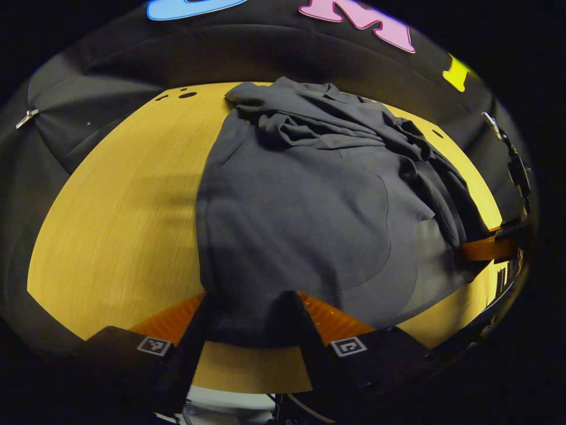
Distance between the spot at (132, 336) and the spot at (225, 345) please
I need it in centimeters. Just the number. 7.9
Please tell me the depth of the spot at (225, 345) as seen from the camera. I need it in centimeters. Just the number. 10.4
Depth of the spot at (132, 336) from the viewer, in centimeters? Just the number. 4.8
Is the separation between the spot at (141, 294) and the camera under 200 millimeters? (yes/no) yes
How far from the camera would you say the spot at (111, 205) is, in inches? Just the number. 6.5
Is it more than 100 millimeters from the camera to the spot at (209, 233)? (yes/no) yes
